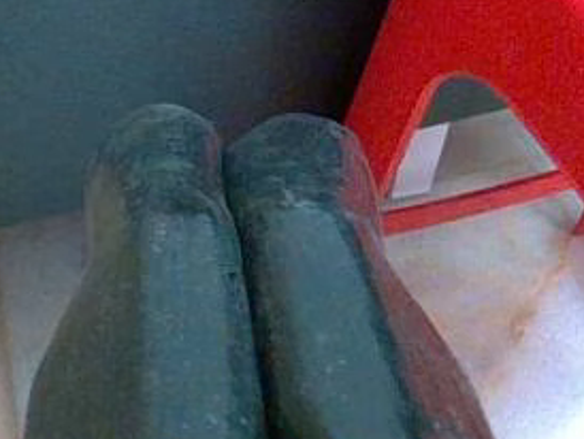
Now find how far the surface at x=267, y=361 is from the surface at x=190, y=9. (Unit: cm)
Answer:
approximately 36.6 cm
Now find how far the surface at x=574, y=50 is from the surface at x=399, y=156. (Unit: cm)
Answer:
approximately 15.8 cm
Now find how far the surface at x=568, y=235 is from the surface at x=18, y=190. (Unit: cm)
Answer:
approximately 51.9 cm
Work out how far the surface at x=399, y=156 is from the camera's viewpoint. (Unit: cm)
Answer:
approximately 46.0 cm
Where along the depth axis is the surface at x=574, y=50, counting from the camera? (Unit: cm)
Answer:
approximately 30.9 cm
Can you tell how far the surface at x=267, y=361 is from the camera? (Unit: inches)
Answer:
approximately 2.5 in
